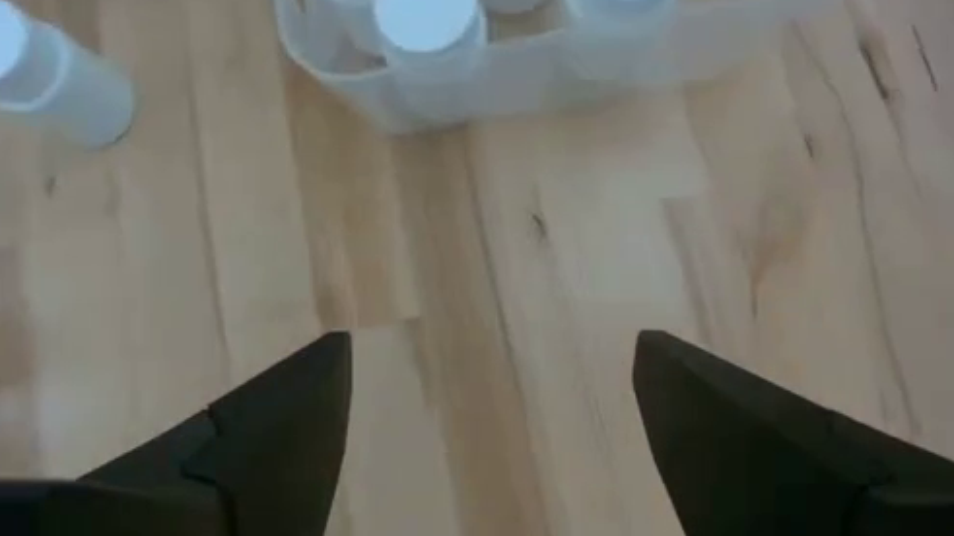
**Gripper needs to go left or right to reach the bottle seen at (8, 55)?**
Left

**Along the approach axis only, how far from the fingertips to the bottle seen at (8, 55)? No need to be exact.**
6 inches

